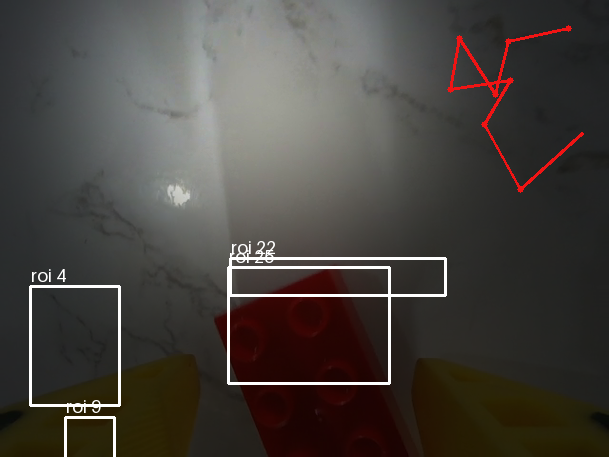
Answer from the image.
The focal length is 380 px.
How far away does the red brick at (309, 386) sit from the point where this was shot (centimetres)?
approximately 8.5 centimetres
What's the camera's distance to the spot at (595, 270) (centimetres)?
approximately 9.3 centimetres
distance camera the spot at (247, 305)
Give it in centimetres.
approximately 8.8 centimetres
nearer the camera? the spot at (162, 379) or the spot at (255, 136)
the spot at (162, 379)
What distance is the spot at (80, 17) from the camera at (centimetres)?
approximately 12.4 centimetres
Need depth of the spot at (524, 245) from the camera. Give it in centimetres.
approximately 9.6 centimetres
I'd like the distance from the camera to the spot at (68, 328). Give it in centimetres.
approximately 12.2 centimetres
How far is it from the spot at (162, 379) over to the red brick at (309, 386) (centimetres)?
approximately 3.2 centimetres
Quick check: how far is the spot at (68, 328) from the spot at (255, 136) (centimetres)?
approximately 8.8 centimetres
